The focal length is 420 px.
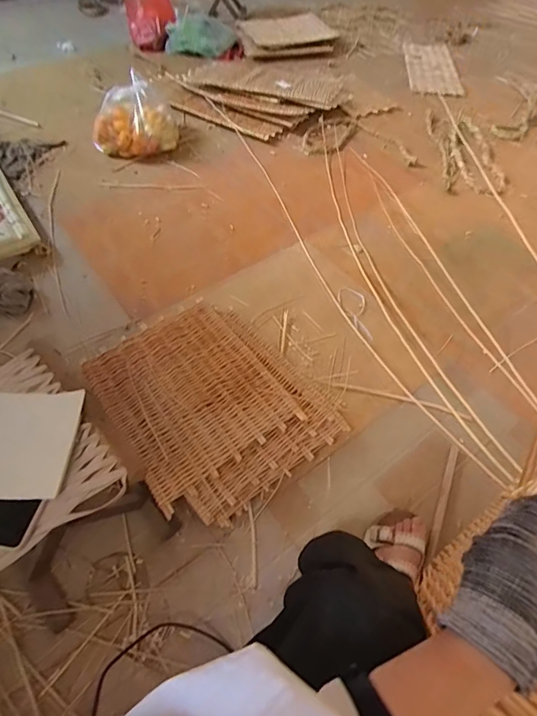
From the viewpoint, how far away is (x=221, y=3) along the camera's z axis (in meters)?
2.05

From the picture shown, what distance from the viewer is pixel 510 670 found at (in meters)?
0.25

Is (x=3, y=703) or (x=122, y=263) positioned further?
(x=122, y=263)

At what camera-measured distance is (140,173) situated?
4.667 ft

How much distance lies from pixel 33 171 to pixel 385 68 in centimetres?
150.0

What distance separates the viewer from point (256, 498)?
829 mm

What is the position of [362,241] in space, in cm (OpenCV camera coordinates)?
(28.5, -35.3, 127.8)

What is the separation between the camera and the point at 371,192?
1.38 m

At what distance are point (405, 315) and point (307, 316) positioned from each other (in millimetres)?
264

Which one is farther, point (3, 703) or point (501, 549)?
point (3, 703)

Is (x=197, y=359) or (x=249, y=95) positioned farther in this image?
(x=249, y=95)

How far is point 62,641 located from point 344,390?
700mm

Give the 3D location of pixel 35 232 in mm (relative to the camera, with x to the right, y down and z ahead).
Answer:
(-662, -357, 1201)

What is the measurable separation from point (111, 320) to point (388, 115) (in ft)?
4.30

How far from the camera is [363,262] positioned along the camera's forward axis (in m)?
1.23

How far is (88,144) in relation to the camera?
1463mm

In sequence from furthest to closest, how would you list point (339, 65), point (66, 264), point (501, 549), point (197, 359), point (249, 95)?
point (339, 65) → point (249, 95) → point (66, 264) → point (197, 359) → point (501, 549)

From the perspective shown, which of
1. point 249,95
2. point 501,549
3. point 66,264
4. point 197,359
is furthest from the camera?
point 249,95

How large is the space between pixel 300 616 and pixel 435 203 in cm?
135.1

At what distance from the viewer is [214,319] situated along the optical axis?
103.8 cm

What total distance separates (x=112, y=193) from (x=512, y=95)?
163.7cm

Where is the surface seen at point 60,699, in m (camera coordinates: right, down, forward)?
(-0.318, 0.522, 0.646)

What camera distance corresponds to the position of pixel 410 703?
0.26m
